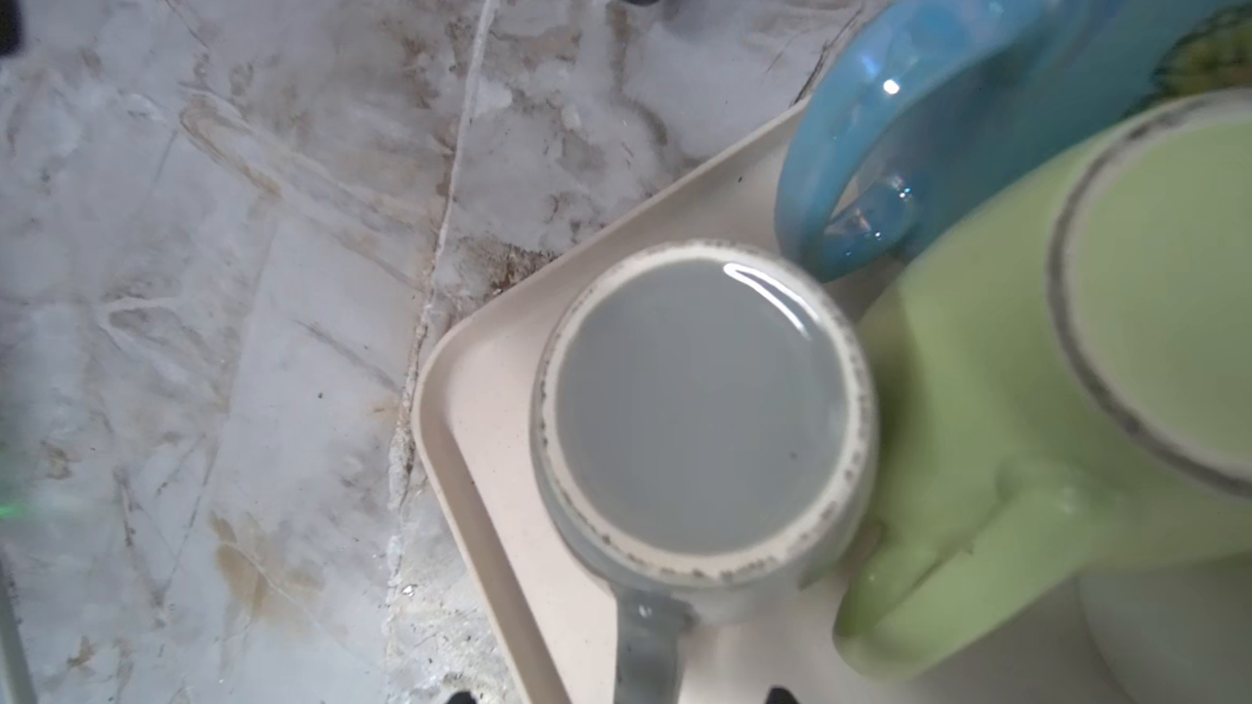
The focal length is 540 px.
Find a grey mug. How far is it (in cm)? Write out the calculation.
Location: (698, 412)
Opposite edges: (559, 533), (878, 436)
Span in the image = sqrt((878 - 559)^2 + (533 - 436)^2) = 333 px
Real span: about 5.0 cm
Distance = focal length * real span / span in the image = 540 * 5.0 / 333 = 8.1 cm
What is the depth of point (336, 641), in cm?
19.6
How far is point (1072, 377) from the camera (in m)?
0.08
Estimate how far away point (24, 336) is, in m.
0.25
